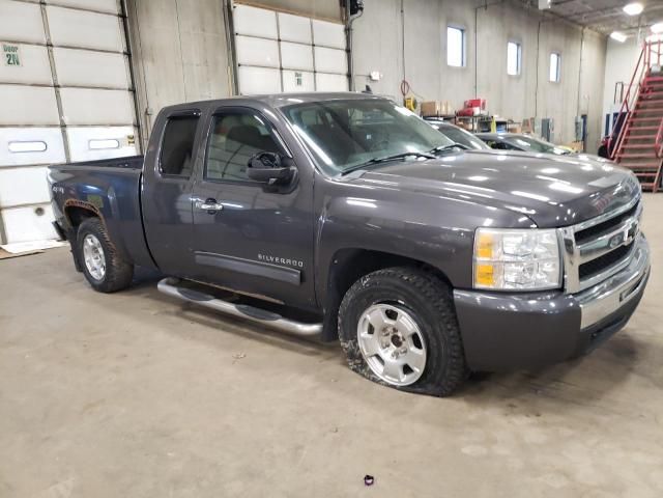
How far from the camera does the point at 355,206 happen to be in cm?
281

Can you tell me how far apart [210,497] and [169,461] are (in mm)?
365

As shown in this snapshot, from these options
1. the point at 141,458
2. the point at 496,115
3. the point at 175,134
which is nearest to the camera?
the point at 141,458

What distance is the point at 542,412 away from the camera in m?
2.69

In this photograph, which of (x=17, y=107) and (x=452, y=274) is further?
(x=17, y=107)

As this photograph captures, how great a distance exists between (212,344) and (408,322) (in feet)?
5.41

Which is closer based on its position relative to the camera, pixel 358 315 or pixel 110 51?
pixel 358 315

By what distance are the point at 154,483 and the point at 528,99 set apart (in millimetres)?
21351

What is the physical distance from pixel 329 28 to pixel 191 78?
3.92 meters

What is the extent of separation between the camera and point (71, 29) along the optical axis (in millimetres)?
8547

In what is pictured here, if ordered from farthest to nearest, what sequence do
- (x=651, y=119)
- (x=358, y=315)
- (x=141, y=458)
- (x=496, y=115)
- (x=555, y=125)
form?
(x=555, y=125) > (x=496, y=115) > (x=651, y=119) > (x=358, y=315) > (x=141, y=458)

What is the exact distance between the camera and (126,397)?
10.1 ft

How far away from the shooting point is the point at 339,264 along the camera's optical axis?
9.82ft

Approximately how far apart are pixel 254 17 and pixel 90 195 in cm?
733

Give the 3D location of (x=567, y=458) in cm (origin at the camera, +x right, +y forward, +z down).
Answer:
(104, 231, 92)

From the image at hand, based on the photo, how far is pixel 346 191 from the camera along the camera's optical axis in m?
2.87

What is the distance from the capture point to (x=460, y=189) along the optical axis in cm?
260

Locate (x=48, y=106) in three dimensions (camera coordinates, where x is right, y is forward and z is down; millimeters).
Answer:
(-4569, 8430, -2297)

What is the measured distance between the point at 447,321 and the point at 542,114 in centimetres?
2155

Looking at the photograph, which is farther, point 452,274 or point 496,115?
point 496,115

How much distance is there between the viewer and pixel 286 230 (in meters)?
3.14

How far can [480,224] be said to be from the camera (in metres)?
2.39

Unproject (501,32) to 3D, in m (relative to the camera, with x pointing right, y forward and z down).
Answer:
(5.90, 18.11, -7.48)
